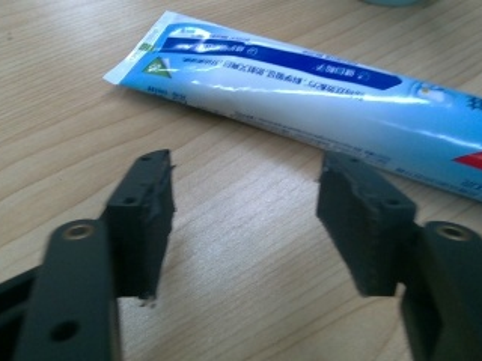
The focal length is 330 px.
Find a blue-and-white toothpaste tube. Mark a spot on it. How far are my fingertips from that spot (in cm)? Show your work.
Where the fingertips would meet: at (255, 186), depth: about 11.2 cm
Blue-and-white toothpaste tube: at (452, 139), depth: about 11.8 cm
Forward = object depth - fingertip depth = 11.8 - 11.2 = 0.6 cm
Right of the fingertips: about 7.3 cm
Down from the fingertips: about -1.7 cm
Distance = sqrt(forward^2 + right^2 + down^2) = sqrt(0.6^2 + 7.3^2 + (-1.7)^2) = 7.5 cm
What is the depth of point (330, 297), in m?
0.122
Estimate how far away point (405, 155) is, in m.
0.126
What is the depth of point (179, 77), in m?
0.144
